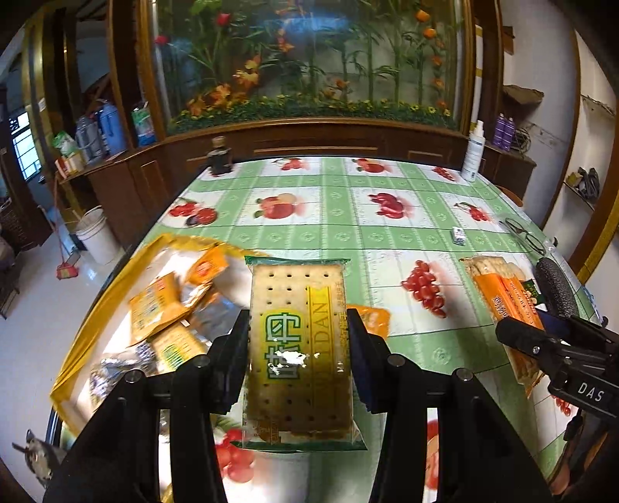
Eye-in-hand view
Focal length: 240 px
Question: Along the camera's optical axis, how much farther is point (127, 166) than point (474, 223)? Use cm. Tell me briefly.
Answer: Around 69.7 cm, I think.

Question: Need to know the nearer one: point (115, 331) or point (179, 118). Answer in a sentence.
Answer: It's point (115, 331).

Question: Say which is more distant from the camera: point (326, 268) or point (272, 64). Tell me briefly.
Answer: Point (272, 64).

Question: What's the depth to point (348, 134)? Use cm. Tell me briefly.
Answer: 111.9 cm from the camera.

